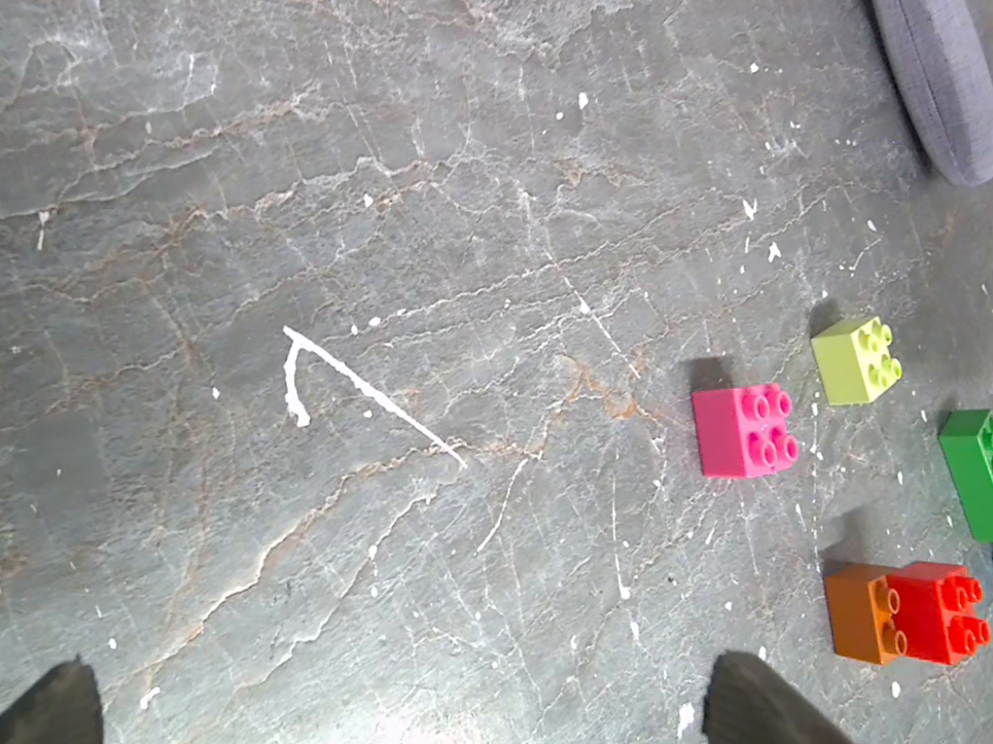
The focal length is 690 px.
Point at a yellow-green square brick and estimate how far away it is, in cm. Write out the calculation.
Position in the image: (856, 364)
Edges: (847, 321), (868, 402)
Apparent size = √((868 − 847)² + (402 − 321)²) = 84 px
True size ≈ 3.7 cm
Depth = focal length × true size / apparent size = 690 × 3.7 / 84 = 30.4 cm
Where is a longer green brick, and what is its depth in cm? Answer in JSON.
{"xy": [980, 455], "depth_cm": 38.9}
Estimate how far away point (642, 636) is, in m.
0.241
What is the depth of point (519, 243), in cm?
23.8
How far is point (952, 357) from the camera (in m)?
0.430
